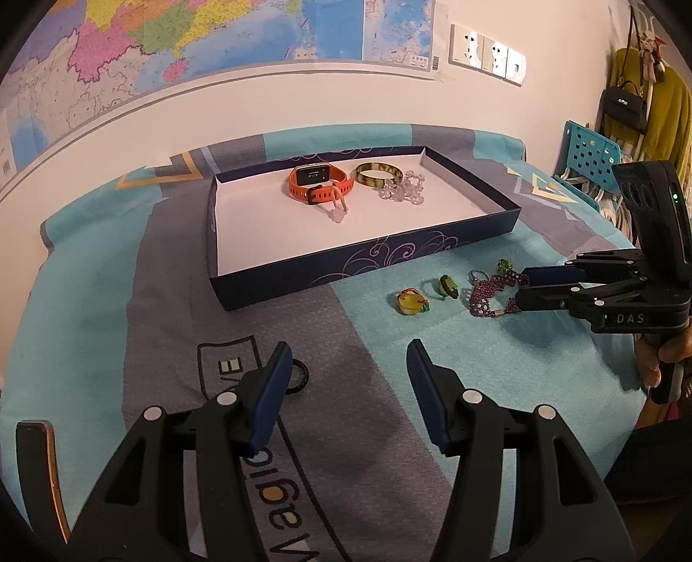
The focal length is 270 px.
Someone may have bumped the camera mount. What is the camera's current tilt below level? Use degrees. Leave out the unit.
47
